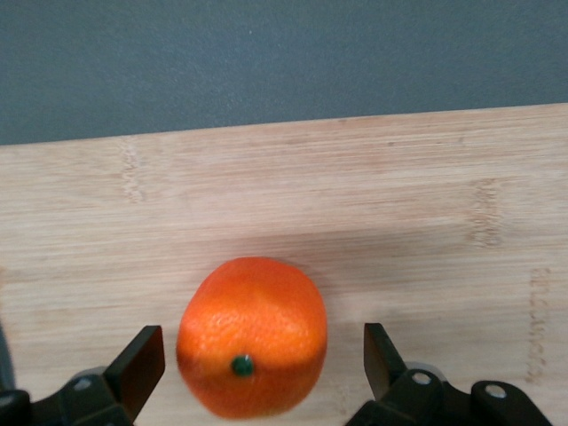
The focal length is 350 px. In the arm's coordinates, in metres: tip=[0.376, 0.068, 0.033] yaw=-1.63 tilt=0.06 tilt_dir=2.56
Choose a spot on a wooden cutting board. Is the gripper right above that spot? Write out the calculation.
Wooden cutting board: pixel (424, 221)
Going straight down, the gripper lands at: (265, 346)
Offset right in the image ≈ 0.083 m
Offset up in the image ≈ 0.056 m
Image right, in the arm's axes = (cos(yaw), sin(yaw)) = (cos(-1.63), sin(-1.63)) = (-0.059, -0.998)
Image up, in the arm's axes = (-sin(yaw), cos(yaw)) = (0.998, -0.059)
Move = offset right × image right + offset up × image up = 0.083 × (-0.059, -0.998) + 0.056 × (0.998, -0.059) = (0.051, -0.086) m
New position = tip + move = (0.376, 0.068) + (0.051, -0.086) = (0.427, -0.018) m
Length of the move = √(0.051² + (-0.086)²) = 0.100 m
Lined up (within 0.02 m)? 0.100 ≥ 0.02, so no
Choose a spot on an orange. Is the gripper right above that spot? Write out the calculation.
Orange: pixel (253, 335)
Going straight down, the gripper lands at: (265, 346)
Offset right in the image ≈ -0.001 m
Offset up in the image ≈ 0.021 m
Image right, in the arm's axes = (cos(yaw), sin(yaw)) = (cos(-1.63), sin(-1.63)) = (-0.059, -0.998)
Image up, in the arm's axes = (-sin(yaw), cos(yaw)) = (0.998, -0.059)
Move = offset right × image right + offset up × image up = -0.001 × (-0.059, -0.998) + 0.021 × (0.998, -0.059) = (0.021, 0.000) m
New position = tip + move = (0.376, 0.068) + (0.021, 0.000) = (0.397, 0.068) m
Length of the move = √(0.021² + 0.000²) = 0.021 m
Lined up (within 0.02 m)? 0.021 ≥ 0.02, so no
